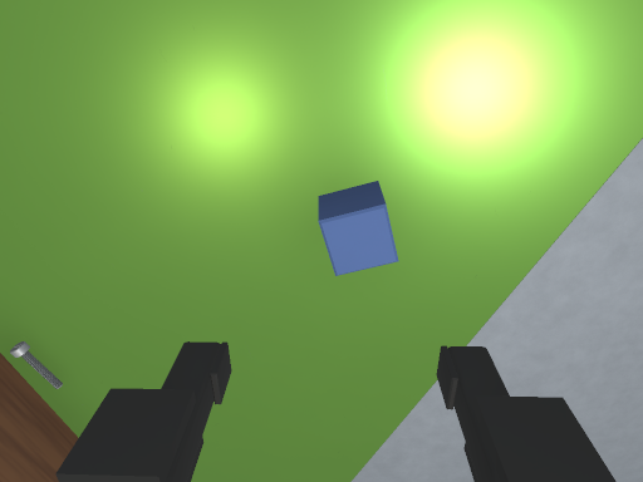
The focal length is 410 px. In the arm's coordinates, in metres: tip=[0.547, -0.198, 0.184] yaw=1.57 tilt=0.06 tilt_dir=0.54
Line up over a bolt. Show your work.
Bolt: at (34, 363)
Where the gripper would land: (329, 229)
Gap right in the image ~ -0.187 m
Gap up in the image ~ -0.091 m
Image right, in the arm's axes = (cos(yaw), sin(yaw)) = (cos(1.57), sin(1.57)) = (0.001, 1.000)
Image up, in the arm's axes = (-sin(yaw), cos(yaw)) = (-1.000, 0.001)
Move = gap right * image right + gap up * image up = -0.187 * (0.001, 1.000) + (-0.091) * (-1.000, 0.001) = (0.091, -0.187) m
New position = tip + move = (0.547, -0.198) + (0.091, -0.187) = (0.638, -0.385) m
Distance to move = sqrt(0.091**2 + (-0.187)**2) = 0.208 m
Already lined up (within 0.02 m)? 0.208 >= 0.02, so no
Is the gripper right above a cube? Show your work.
Cube: at (357, 229)
Where the gripper would land: (329, 229)
Gap right in the image ~ 0.012 m
Gap up in the image ~ 0.016 m
Image right, in the arm's axes = (cos(yaw), sin(yaw)) = (cos(1.57), sin(1.57)) = (0.001, 1.000)
Image up, in the arm's axes = (-sin(yaw), cos(yaw)) = (-1.000, 0.001)
Move = gap right * image right + gap up * image up = 0.012 * (0.001, 1.000) + 0.016 * (-1.000, 0.001) = (-0.016, 0.012) m
New position = tip + move = (0.547, -0.198) + (-0.016, 0.012) = (0.531, -0.186) m
Distance to move = sqrt((-0.016)**2 + 0.012**2) = 0.02000 m
Lined up (within 0.02 m)? 0.02000 >= 0.02, so no
